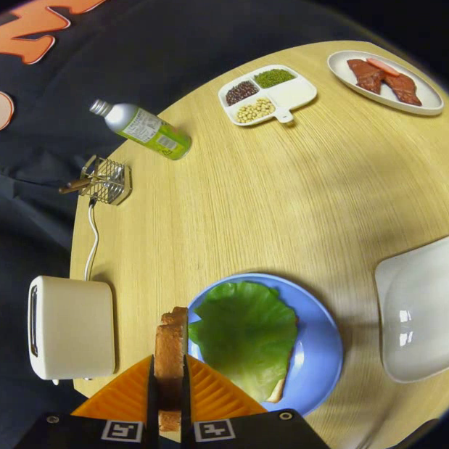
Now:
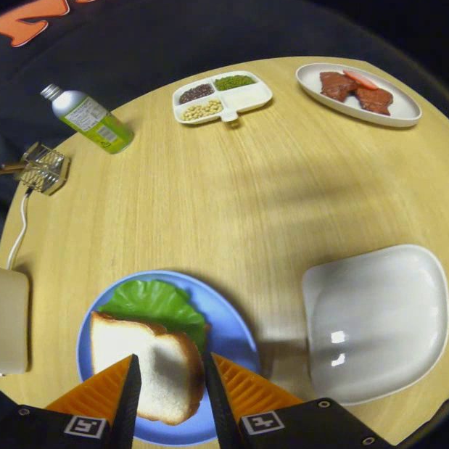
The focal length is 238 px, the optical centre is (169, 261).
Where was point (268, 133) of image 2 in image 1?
[324, 130]
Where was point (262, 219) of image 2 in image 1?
[335, 217]
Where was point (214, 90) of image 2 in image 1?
[258, 87]
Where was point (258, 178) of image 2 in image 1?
[325, 177]
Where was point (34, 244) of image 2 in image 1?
[110, 254]
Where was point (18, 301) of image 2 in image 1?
[103, 309]
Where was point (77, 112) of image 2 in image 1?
[133, 125]
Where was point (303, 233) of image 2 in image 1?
[372, 229]
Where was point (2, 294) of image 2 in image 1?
[88, 305]
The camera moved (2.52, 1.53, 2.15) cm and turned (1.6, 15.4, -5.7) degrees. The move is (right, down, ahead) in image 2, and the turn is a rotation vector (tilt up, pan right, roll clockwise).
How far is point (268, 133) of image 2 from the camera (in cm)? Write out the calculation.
Match in image 1: (324, 130)
Lens distortion: too large to triangulate
Depth by eye ≈ 23.4 cm
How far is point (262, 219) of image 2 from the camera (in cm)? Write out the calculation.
Match in image 1: (335, 217)
Lens distortion: too large to triangulate
Depth by eye ≈ 21.4 cm
